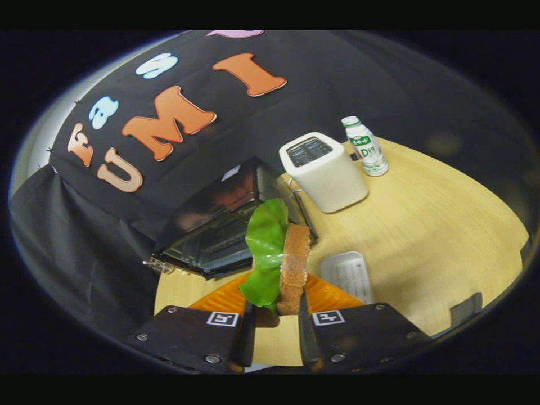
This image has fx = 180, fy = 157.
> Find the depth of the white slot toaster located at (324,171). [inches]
Approximately 12.2 inches.
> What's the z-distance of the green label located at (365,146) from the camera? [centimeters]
33.6 centimeters, roughly.
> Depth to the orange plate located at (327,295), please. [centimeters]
Somewhere near 9.0 centimeters.
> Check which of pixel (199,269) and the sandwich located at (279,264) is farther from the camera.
Pixel (199,269) is further away.
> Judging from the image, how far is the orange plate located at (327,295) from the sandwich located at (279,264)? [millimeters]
Close to 36 millimeters.
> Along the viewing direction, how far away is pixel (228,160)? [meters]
Maybe 0.767 meters.
